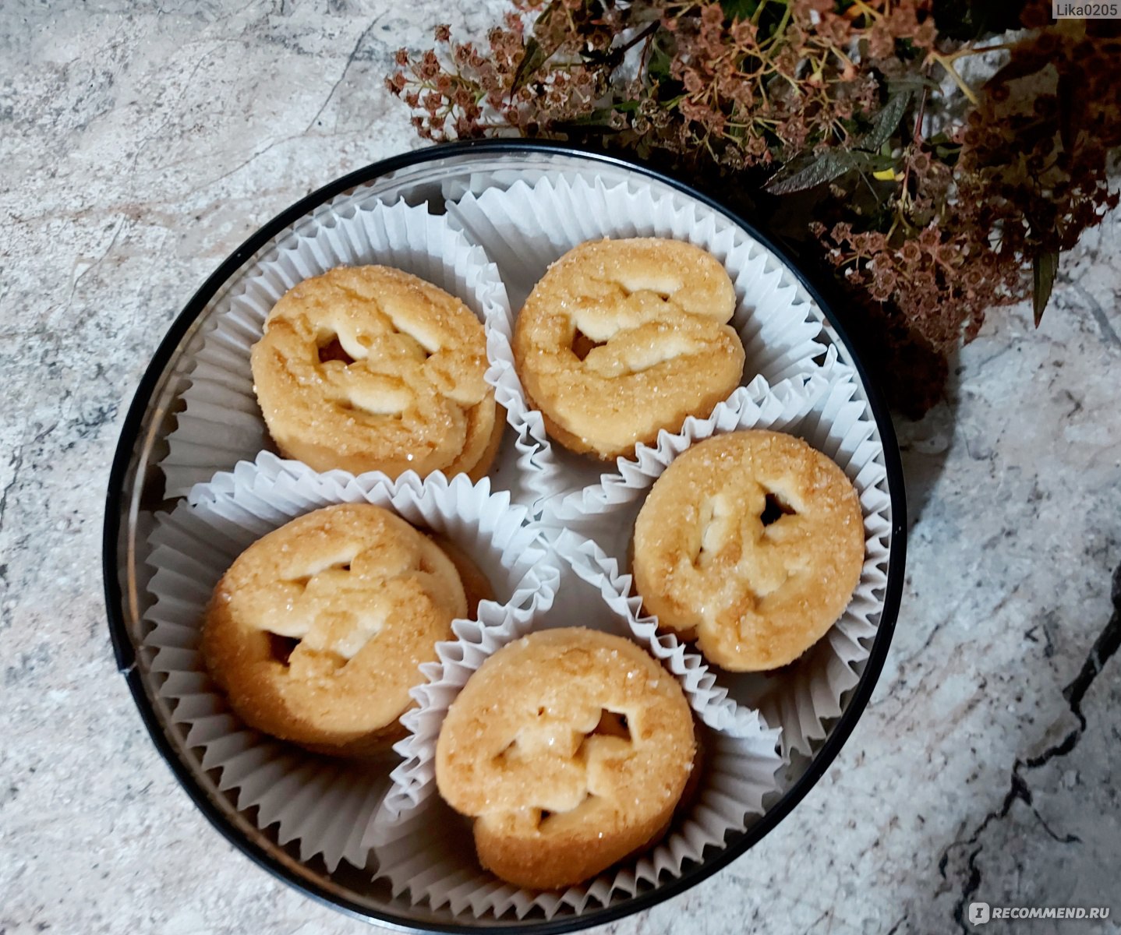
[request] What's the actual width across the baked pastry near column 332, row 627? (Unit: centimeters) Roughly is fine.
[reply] 6
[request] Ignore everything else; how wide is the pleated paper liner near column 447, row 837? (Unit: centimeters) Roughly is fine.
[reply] 9
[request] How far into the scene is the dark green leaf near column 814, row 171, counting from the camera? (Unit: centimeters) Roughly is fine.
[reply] 30
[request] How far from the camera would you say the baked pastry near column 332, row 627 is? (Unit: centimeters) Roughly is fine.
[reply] 30
